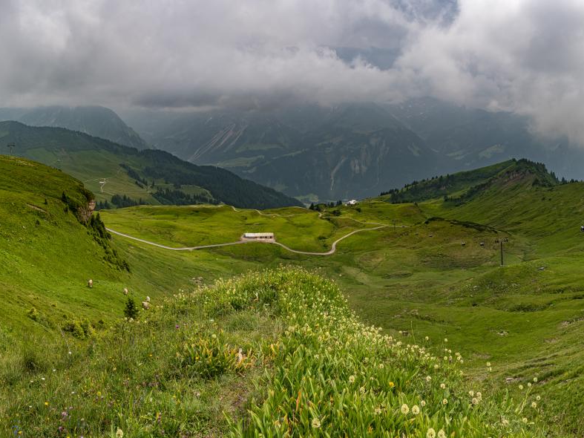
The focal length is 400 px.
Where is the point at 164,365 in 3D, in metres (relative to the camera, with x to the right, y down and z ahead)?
(-2.79, 3.21, 8.72)

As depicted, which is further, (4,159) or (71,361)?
(4,159)

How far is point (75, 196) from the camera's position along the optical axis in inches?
2626

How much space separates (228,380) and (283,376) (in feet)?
4.61

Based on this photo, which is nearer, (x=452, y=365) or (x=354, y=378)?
(x=354, y=378)

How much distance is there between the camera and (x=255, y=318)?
11.8 m

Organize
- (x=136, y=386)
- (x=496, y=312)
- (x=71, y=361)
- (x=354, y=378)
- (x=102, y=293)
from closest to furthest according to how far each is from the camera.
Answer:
(x=354, y=378), (x=136, y=386), (x=71, y=361), (x=102, y=293), (x=496, y=312)

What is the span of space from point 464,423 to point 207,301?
33.3 ft

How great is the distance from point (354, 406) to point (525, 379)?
31615mm

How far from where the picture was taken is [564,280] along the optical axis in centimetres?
7292

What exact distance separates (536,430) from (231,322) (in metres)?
7.86

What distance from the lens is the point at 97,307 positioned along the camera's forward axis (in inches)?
1577

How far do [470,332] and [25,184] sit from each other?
7157 cm

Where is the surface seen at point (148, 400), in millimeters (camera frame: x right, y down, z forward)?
(-2558, 3232, 7100)

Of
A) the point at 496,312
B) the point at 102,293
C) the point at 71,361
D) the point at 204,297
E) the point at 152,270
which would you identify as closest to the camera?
the point at 71,361

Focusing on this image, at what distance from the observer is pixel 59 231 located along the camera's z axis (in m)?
52.2

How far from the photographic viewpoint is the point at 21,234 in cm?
4622

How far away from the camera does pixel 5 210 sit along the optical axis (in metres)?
48.6

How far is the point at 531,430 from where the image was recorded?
6.75 meters

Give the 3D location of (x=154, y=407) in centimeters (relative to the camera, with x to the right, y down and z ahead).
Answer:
(-238, 327, 692)

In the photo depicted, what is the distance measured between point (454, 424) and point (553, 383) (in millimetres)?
29172

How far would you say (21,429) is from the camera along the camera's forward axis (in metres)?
7.22

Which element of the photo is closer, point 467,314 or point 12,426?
point 12,426
